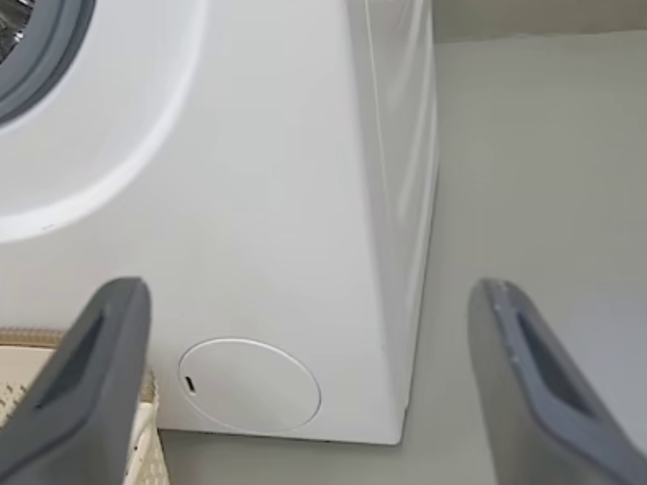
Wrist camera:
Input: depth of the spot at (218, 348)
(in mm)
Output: Approximately 560mm.
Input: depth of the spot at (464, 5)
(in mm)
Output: Approximately 1075mm.
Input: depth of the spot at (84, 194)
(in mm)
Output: Approximately 505mm.
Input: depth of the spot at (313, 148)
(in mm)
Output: Approximately 439mm.
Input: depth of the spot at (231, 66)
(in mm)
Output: Approximately 414mm.
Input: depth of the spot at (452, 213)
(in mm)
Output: Approximately 832mm.
